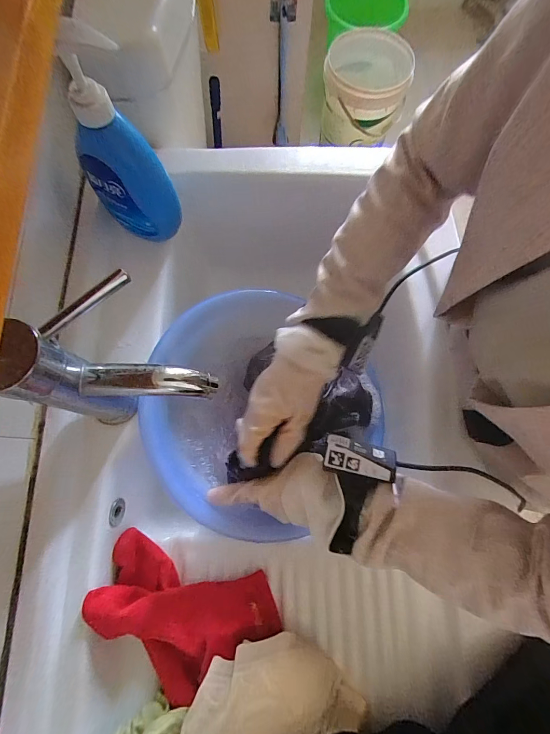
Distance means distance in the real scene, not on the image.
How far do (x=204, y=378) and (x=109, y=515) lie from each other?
8.66 inches

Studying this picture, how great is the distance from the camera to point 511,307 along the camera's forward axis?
8.32 inches

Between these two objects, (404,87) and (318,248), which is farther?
(404,87)

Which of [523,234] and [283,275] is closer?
[523,234]

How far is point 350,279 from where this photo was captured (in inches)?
11.99

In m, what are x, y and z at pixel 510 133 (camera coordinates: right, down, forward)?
(0.126, -0.124, 0.174)

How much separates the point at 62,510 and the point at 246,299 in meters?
0.33

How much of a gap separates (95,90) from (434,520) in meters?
0.48

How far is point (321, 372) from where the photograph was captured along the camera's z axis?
32.4cm

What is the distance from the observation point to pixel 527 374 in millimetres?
202

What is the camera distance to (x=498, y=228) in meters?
0.20

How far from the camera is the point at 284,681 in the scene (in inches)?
12.04

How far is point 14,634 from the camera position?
0.30 m

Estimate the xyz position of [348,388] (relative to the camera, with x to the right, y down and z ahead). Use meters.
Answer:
(0.100, 0.028, 0.440)

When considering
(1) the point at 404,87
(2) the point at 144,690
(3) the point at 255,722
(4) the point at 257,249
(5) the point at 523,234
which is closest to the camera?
(5) the point at 523,234

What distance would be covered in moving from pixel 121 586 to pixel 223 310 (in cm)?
35.0

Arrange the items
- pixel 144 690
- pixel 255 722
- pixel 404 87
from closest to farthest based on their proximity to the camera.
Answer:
pixel 255 722, pixel 144 690, pixel 404 87

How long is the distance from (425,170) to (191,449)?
0.42m

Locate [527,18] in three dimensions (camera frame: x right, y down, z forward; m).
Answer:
(0.142, -0.196, 0.184)

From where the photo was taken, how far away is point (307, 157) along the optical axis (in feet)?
1.60

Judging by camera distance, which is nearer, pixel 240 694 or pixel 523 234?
pixel 523 234

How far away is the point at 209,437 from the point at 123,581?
195 mm

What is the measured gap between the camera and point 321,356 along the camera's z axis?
1.053 feet
